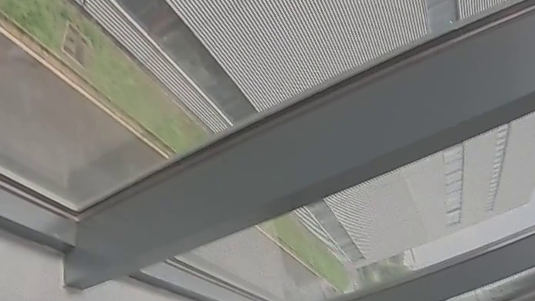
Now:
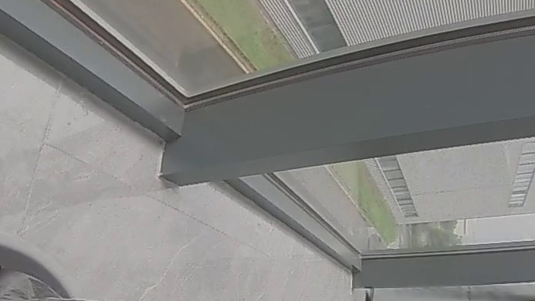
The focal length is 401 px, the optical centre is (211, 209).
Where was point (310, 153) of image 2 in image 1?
[181, 241]
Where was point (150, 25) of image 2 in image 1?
[27, 157]
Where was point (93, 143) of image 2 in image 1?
out of view
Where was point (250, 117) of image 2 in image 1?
[128, 220]
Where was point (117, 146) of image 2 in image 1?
[18, 266]
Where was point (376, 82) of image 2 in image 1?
[225, 168]
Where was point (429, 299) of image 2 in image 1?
out of view
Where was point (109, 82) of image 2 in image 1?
out of view
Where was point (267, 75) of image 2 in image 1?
[137, 179]
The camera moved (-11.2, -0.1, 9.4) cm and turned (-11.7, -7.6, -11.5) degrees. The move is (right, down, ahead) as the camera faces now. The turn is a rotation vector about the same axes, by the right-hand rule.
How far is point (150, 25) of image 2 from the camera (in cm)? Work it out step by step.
In image 1: (27, 157)
Lens distortion: too large to triangulate
Depth by eye ~ 61.9 cm
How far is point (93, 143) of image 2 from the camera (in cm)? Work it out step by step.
In image 1: out of view, so can't triangulate
Depth by eye ~ 63.5 cm
